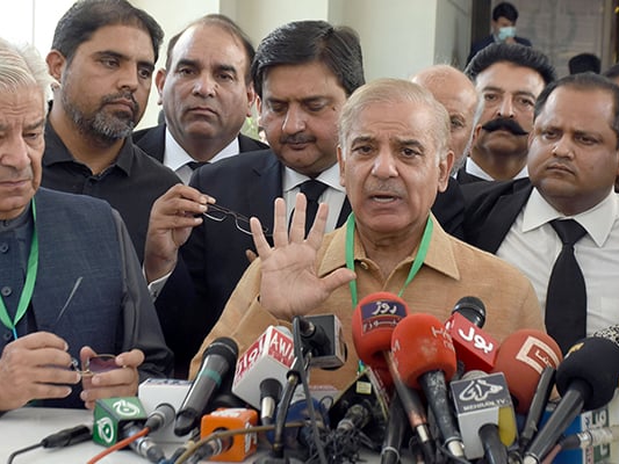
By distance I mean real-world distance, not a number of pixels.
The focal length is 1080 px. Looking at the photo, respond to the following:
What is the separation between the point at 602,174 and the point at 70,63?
6.10ft

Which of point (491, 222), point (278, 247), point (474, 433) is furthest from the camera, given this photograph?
point (491, 222)

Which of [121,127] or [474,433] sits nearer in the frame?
[474,433]

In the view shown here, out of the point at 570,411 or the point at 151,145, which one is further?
the point at 151,145

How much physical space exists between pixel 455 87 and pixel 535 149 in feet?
3.14

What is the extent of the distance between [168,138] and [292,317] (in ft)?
6.58

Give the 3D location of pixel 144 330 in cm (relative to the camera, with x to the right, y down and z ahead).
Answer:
(-43, 25, 278)

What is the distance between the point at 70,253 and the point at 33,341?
435 mm

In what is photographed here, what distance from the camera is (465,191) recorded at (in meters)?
3.61

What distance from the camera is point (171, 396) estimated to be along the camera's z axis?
213 cm

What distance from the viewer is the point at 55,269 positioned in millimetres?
2683

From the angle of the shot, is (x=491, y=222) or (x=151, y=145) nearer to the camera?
(x=491, y=222)

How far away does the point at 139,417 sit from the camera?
207 cm

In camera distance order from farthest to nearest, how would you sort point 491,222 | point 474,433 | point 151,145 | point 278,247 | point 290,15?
point 290,15
point 151,145
point 491,222
point 278,247
point 474,433

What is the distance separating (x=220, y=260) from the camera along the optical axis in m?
3.35

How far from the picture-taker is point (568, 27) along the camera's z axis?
11.0 meters

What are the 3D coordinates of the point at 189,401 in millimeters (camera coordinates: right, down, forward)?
(-220, 313, 1982)

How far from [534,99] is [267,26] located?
4737 mm

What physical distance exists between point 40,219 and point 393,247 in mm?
900

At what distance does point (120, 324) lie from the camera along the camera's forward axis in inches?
109

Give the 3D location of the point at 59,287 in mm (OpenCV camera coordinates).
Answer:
(-616, 136, 2669)

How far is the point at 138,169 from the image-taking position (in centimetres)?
363

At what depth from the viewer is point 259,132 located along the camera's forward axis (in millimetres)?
5784
